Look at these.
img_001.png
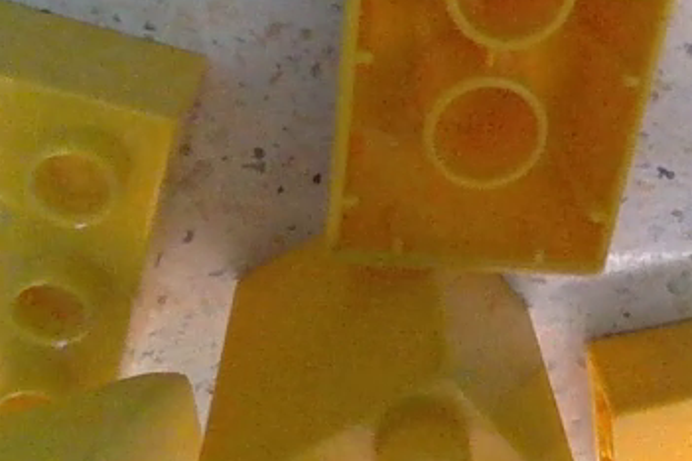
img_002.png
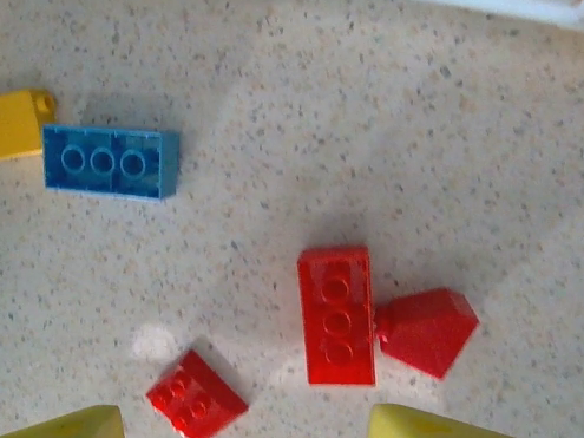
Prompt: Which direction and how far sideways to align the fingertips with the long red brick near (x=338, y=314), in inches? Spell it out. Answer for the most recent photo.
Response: Right: two inches.

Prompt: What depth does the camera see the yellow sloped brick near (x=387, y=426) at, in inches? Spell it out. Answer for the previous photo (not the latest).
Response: Three inches.

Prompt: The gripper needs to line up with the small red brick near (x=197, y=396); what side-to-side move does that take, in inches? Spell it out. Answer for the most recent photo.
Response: Left: one inch.

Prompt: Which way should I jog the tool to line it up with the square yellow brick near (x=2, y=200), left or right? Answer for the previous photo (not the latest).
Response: Left.

